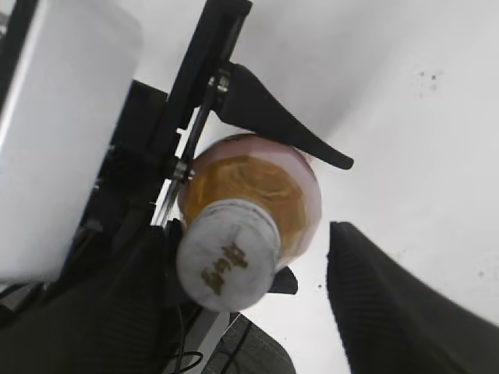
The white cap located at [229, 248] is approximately 3 centimetres in width.
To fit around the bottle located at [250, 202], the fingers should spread 6 centimetres.
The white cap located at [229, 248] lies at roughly 12 centimetres from the camera.
